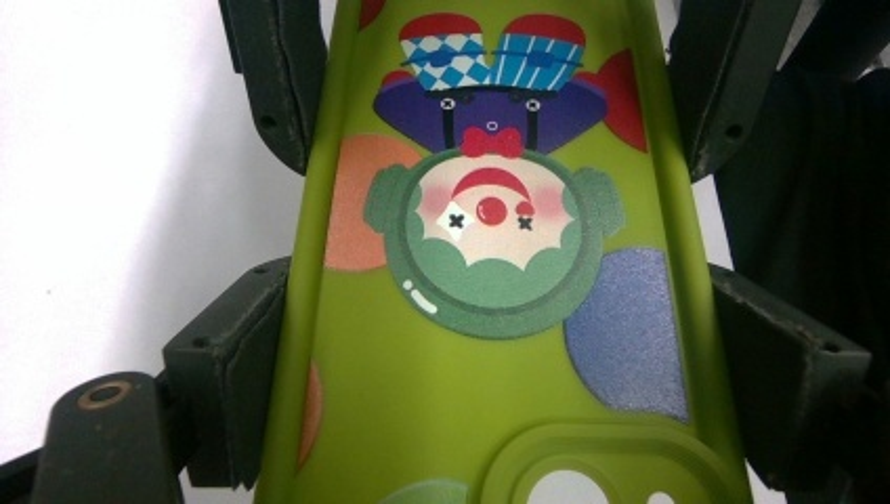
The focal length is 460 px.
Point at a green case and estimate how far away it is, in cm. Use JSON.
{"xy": [502, 372], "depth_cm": 7.0}
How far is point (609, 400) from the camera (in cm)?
6.9
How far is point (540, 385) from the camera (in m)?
0.069
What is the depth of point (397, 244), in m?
0.079
